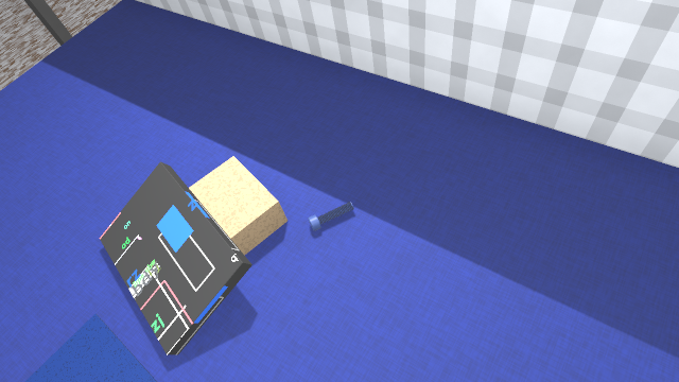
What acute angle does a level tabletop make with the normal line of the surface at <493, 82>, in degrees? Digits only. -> 0
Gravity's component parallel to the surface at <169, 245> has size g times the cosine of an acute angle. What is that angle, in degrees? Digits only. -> 68
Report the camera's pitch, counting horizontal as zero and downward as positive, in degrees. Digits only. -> 55
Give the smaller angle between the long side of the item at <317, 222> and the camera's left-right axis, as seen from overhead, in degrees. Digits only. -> 24
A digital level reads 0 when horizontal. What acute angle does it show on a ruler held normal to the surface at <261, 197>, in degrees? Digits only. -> 90
